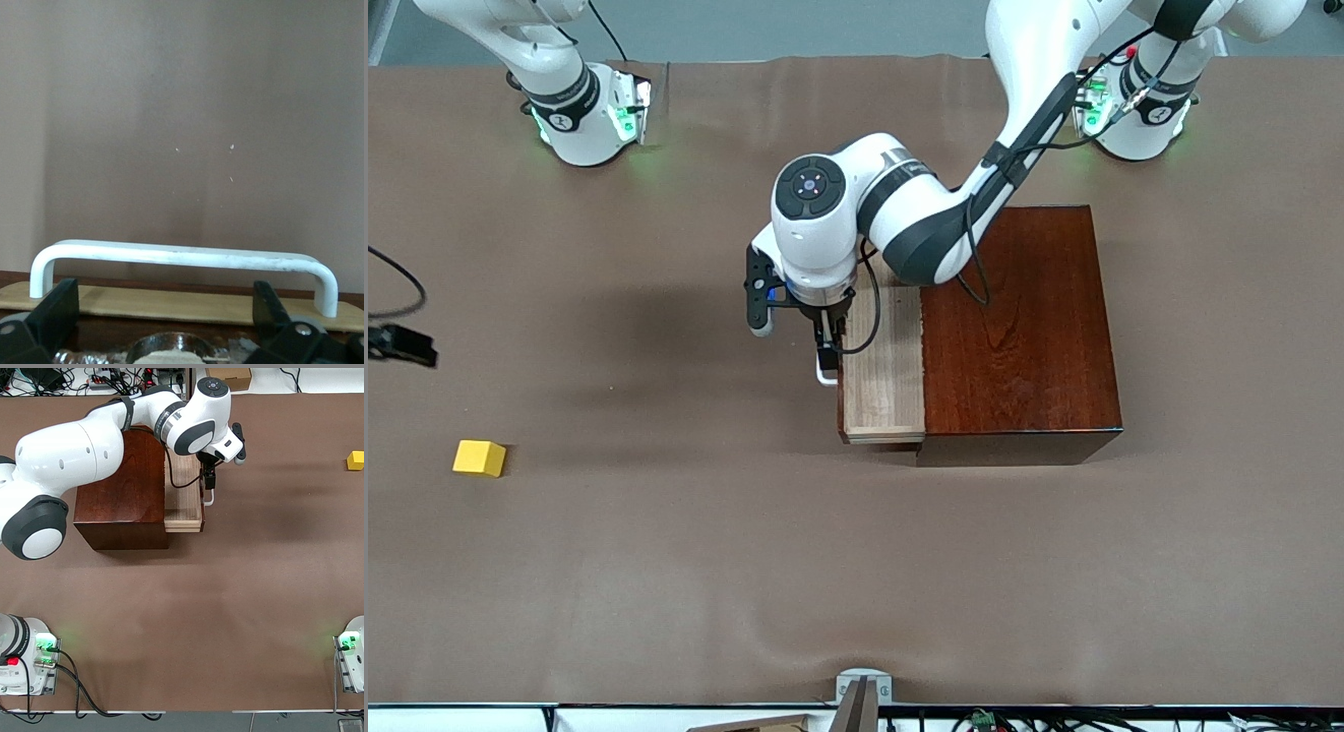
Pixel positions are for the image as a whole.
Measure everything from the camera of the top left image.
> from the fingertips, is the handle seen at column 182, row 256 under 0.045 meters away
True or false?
True
